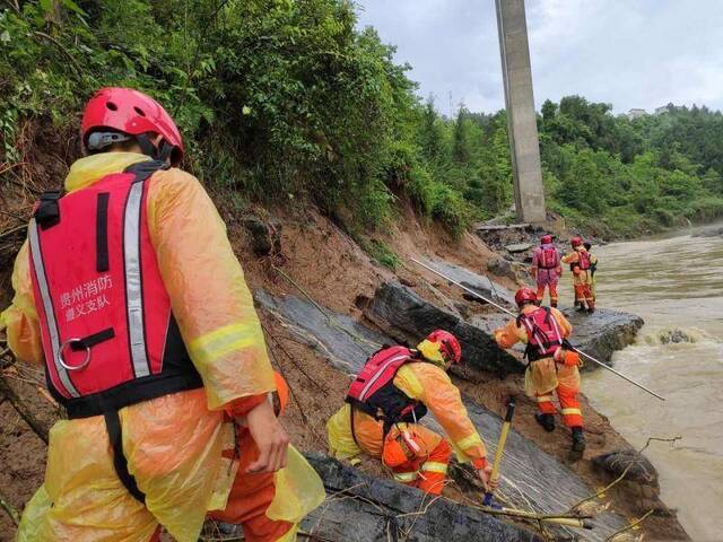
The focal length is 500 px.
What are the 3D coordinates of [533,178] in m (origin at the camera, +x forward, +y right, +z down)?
(30.47, 10.53, -5.63)

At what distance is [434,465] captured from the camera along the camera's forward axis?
11.8 feet

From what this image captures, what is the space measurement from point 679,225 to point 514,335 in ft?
171

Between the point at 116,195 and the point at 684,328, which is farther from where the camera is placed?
the point at 684,328

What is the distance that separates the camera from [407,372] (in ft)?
11.8

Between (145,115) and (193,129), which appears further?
(193,129)

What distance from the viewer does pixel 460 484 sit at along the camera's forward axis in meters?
4.00

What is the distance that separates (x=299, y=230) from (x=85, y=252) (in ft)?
19.1

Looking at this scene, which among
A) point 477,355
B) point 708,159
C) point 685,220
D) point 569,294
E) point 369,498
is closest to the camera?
point 369,498

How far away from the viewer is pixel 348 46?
21.7ft

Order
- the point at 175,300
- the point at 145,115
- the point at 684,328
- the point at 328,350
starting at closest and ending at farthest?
the point at 175,300 → the point at 145,115 → the point at 328,350 → the point at 684,328

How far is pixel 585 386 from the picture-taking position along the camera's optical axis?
25.3 ft

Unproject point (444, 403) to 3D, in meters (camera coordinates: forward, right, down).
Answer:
(3.47, 0.58, 0.92)

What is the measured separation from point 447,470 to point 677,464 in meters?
2.98

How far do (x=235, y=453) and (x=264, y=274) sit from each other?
444cm

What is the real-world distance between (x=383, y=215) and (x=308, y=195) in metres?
2.27

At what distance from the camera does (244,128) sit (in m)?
6.59

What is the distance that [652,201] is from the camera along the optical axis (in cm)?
5047

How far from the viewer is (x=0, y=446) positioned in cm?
271

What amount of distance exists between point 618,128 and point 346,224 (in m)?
75.4

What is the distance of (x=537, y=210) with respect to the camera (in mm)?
30438

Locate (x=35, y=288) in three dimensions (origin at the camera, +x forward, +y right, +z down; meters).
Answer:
(1.46, -0.95, 0.05)

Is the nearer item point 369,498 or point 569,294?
point 369,498
